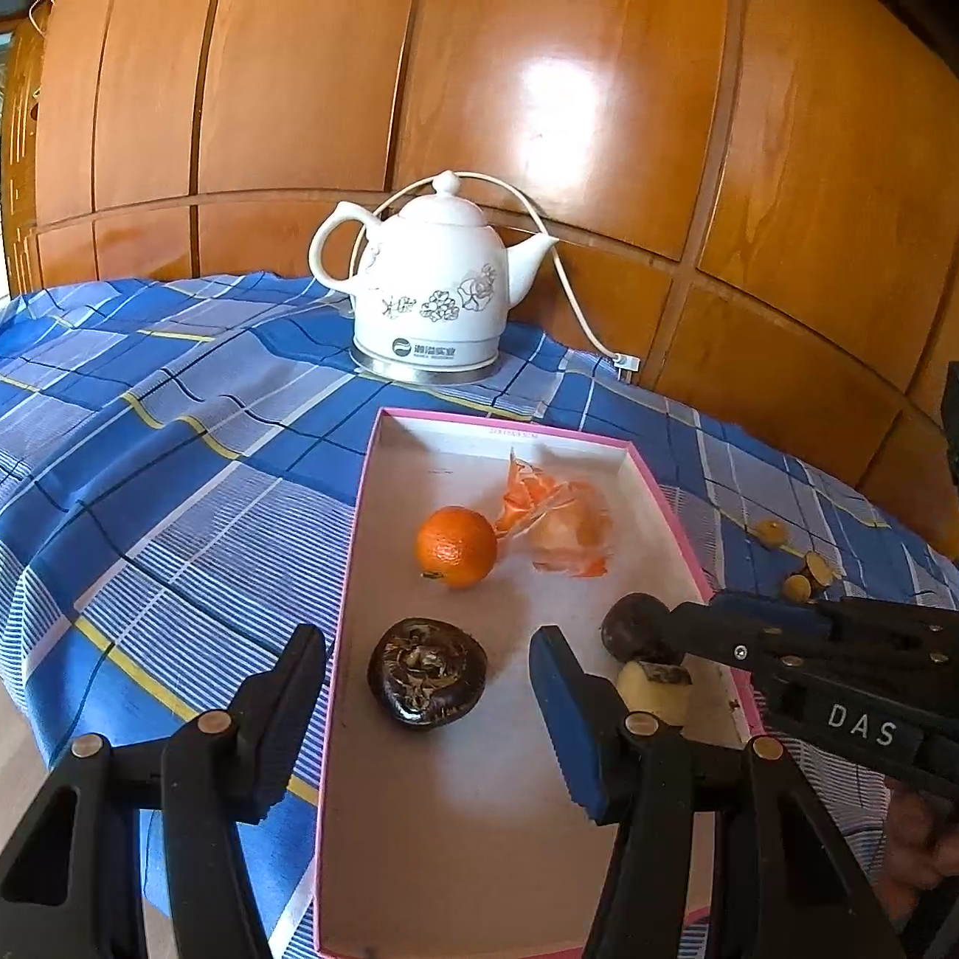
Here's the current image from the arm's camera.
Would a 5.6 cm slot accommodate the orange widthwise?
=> yes
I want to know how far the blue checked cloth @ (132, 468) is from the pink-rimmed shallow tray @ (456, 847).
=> Close to 27.1 cm.
